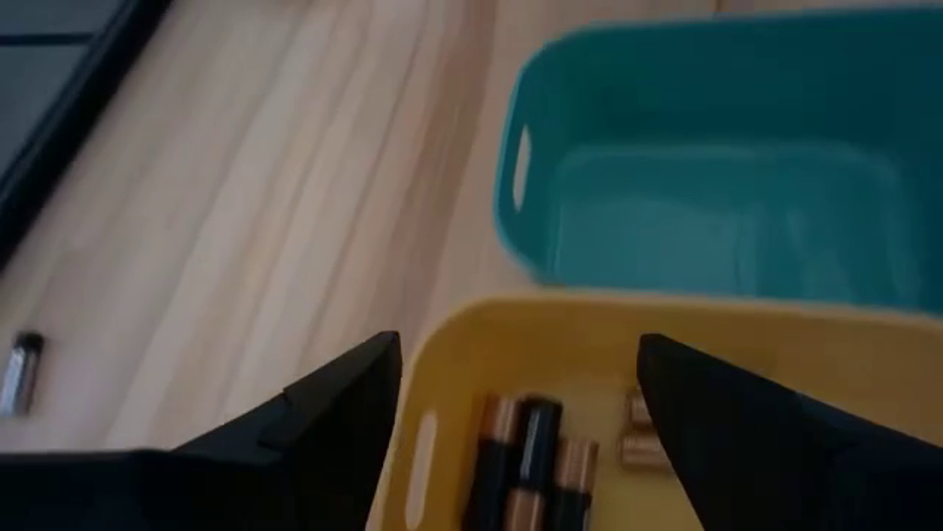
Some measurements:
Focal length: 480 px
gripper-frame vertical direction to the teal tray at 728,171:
Up
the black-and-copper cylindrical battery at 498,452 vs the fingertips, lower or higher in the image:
Lower
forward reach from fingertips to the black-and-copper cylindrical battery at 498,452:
37mm
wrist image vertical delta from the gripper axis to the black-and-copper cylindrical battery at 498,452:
Down by 60mm
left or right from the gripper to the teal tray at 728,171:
Right
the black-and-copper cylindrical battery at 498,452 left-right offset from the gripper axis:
Left by 2mm
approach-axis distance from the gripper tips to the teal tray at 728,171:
107mm
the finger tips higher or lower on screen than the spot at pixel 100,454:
Higher
